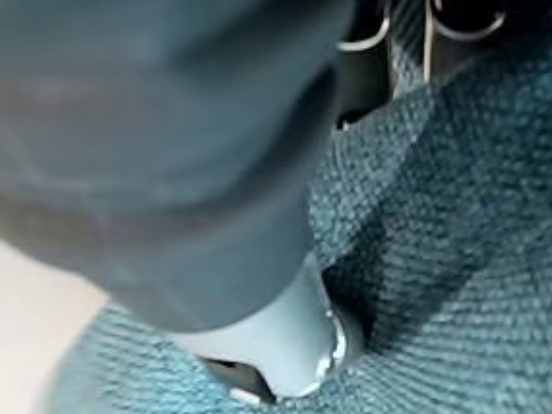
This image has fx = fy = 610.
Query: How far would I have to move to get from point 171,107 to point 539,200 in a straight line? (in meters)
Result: 0.063 m
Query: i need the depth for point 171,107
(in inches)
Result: 2.7 in
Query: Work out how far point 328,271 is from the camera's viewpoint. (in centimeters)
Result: 11.1 cm
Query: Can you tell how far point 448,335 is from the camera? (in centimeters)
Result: 10.2 cm
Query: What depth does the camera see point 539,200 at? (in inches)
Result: 3.9 in
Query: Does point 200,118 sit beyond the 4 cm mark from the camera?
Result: Yep
